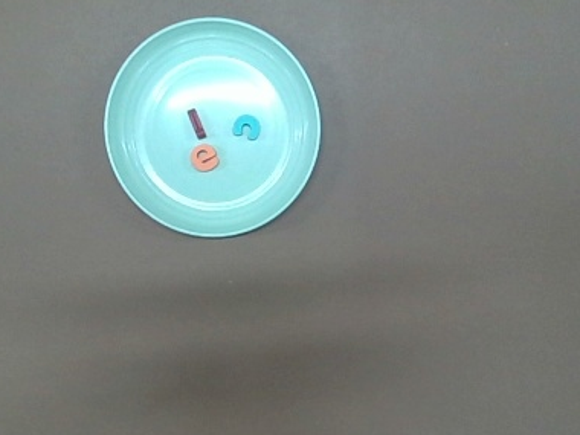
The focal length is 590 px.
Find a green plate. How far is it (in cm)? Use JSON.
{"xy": [211, 206], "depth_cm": 56.8}
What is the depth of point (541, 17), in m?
0.551
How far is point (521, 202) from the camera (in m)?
0.580
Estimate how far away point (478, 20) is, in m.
0.551
